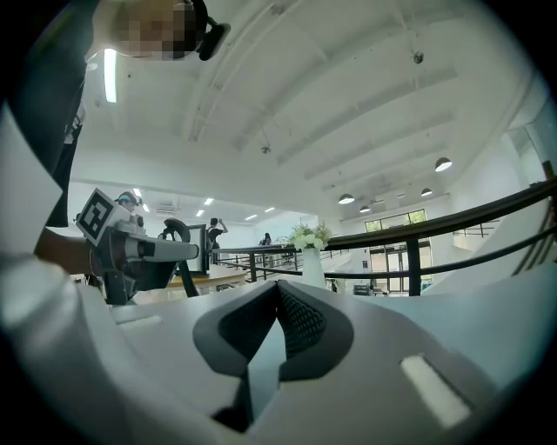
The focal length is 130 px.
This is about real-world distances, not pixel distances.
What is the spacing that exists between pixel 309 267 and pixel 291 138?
3568 millimetres

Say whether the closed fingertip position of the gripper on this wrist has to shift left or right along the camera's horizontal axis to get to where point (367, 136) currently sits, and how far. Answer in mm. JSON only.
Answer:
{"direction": "right", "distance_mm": 2486}

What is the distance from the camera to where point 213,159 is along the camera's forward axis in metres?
2.821

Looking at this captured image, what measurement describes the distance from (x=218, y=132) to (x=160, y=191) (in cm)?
179.8

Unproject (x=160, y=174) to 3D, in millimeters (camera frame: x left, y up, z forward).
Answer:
(2379, 900, 2043)

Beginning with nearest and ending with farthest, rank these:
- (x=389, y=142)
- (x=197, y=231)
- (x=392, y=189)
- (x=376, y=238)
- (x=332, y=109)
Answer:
(x=376, y=238)
(x=197, y=231)
(x=332, y=109)
(x=389, y=142)
(x=392, y=189)

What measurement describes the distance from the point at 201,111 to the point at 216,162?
120.6 centimetres

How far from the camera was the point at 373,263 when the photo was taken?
224.72 inches

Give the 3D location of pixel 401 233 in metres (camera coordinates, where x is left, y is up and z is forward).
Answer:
(-0.585, -0.069, 0.496)

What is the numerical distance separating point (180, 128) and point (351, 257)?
799.1 centimetres

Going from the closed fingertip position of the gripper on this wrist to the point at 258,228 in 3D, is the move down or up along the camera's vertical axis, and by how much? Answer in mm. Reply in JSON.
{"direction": "down", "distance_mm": 337}

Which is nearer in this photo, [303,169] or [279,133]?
[279,133]

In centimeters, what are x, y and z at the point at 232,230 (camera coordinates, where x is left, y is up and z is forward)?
(192.9, -48.8, 529.9)

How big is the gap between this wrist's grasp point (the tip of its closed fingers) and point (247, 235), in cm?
559.1

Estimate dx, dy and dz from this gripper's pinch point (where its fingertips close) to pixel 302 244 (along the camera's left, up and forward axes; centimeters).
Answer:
(-9.3, -4.2, 37.3)

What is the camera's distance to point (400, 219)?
4.663 m

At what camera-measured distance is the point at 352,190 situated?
5.394 metres

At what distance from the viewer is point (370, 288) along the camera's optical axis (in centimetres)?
535.5

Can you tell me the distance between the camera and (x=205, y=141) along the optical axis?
267.4 cm

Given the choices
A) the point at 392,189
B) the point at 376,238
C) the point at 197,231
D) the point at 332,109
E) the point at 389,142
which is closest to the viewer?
the point at 376,238

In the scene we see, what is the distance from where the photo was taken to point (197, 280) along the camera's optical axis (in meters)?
0.959

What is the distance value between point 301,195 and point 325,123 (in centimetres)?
259.8

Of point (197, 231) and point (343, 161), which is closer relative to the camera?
point (197, 231)

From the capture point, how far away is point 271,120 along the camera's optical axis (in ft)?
8.241

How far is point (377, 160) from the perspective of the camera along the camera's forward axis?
368.9 centimetres

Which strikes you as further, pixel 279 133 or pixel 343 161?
pixel 343 161

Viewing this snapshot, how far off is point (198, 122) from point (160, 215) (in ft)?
15.694
